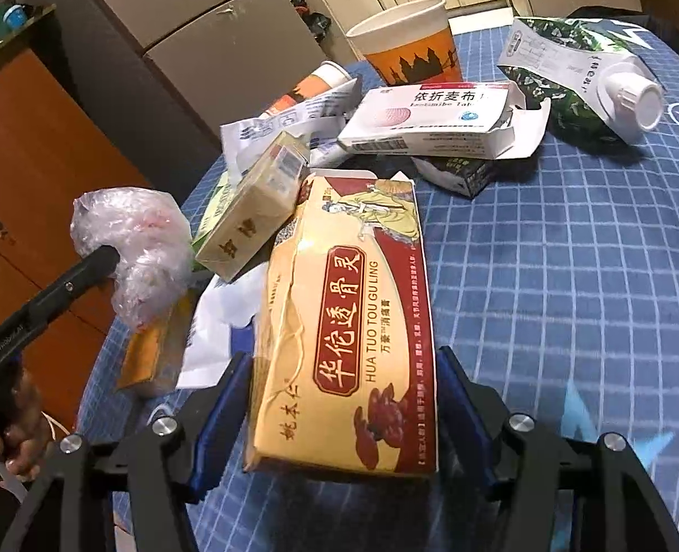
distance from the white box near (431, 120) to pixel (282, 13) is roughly 0.981 m
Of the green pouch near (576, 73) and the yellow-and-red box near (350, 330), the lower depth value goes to the yellow-and-red box.
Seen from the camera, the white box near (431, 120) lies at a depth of 0.174 m.
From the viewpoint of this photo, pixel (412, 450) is 0.089 m away.
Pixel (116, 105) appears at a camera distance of 0.682 m.
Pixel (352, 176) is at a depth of 0.175 m.
